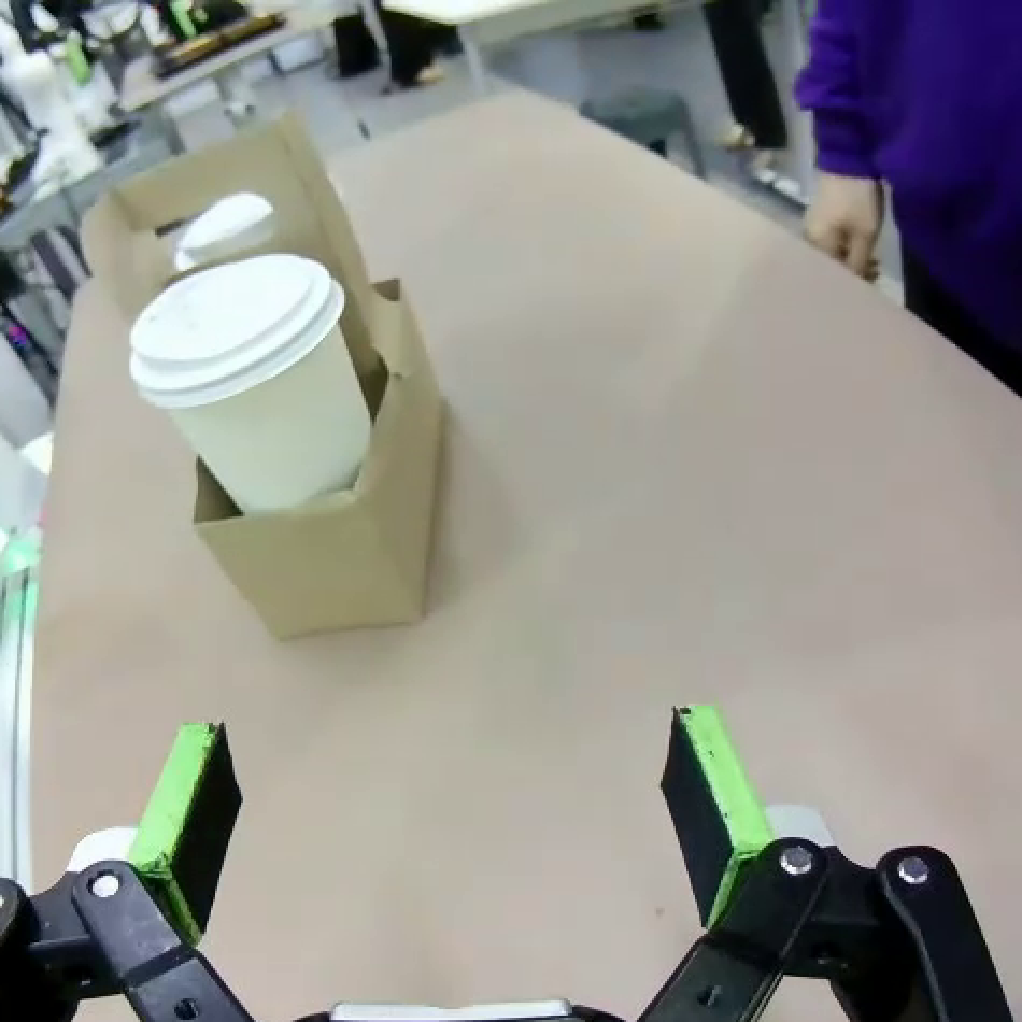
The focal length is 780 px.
The white paper cup at column 239, row 349 is roughly 0.082 metres across.
Along the camera's viewing axis, the white paper cup at column 239, row 349 is 0.283 metres out.
